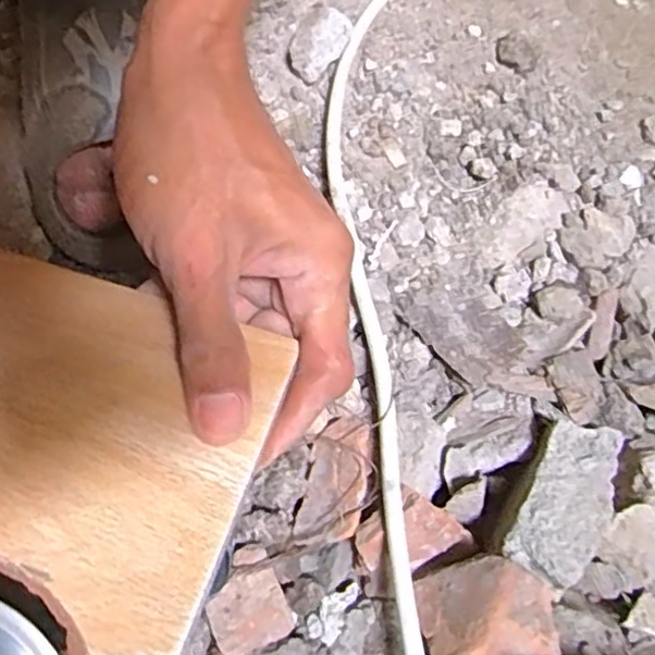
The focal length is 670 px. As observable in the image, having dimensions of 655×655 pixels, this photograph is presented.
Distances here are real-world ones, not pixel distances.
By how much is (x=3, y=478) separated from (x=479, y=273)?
0.897 ft

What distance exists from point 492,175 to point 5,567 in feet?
1.131

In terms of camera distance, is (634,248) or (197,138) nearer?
(197,138)

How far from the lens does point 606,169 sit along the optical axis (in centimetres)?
43.9

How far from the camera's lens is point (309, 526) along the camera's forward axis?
33.1cm

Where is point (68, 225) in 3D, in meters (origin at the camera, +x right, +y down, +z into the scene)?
(-0.141, -0.055, 0.363)

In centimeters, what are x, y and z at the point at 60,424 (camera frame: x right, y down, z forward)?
(-9.8, 3.6, 24.5)

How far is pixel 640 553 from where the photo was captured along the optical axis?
0.325 m

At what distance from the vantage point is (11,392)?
0.250 meters

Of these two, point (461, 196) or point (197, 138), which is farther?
point (461, 196)

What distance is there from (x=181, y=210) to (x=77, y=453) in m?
0.095

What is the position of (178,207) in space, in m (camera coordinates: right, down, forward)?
(-0.051, -0.042, 0.231)

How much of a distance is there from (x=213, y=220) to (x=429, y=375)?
179 millimetres

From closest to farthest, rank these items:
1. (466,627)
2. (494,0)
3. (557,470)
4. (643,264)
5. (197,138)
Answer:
(197,138) → (466,627) → (557,470) → (643,264) → (494,0)

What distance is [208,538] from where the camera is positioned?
0.229m

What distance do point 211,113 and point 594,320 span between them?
0.260 m

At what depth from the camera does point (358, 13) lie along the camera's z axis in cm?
49.8

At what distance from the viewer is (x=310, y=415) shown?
0.252 m

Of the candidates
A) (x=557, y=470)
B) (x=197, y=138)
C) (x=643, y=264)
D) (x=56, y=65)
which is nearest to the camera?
(x=197, y=138)

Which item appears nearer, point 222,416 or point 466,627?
point 222,416

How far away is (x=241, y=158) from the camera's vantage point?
0.767 feet

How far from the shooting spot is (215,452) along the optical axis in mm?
241
